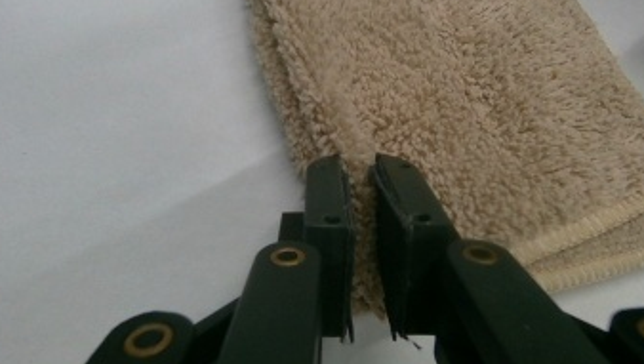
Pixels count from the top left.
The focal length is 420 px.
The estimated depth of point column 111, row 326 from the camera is 9 centimetres.
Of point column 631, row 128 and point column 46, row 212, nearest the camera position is point column 46, row 212.
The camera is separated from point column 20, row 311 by 9 centimetres.
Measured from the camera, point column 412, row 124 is 11 centimetres away.
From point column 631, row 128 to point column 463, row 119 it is 6 centimetres.
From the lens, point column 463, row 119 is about 11 centimetres away.
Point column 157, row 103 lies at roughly 12 centimetres from the camera.
